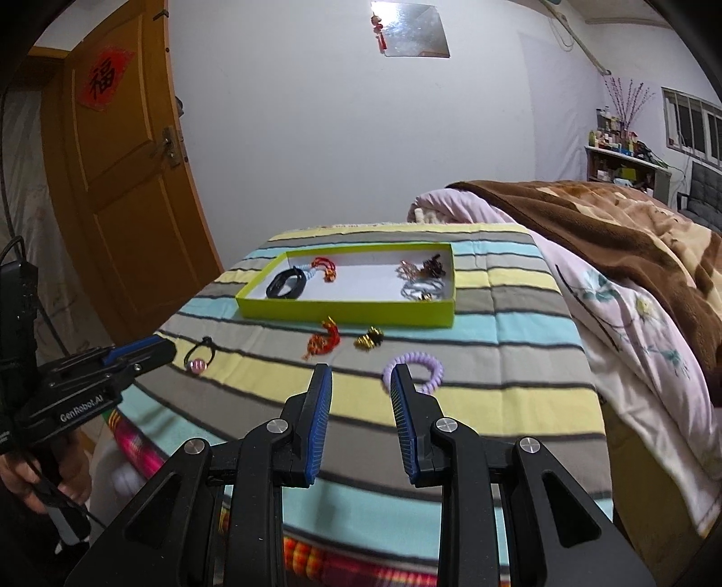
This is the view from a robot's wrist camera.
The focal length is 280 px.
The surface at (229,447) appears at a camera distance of 7.1 centimeters.
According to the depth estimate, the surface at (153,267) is 107.7 centimeters from the camera.
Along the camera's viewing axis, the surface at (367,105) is 115.9 centimeters out.
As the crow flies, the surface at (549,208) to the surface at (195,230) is 127.6 centimeters.
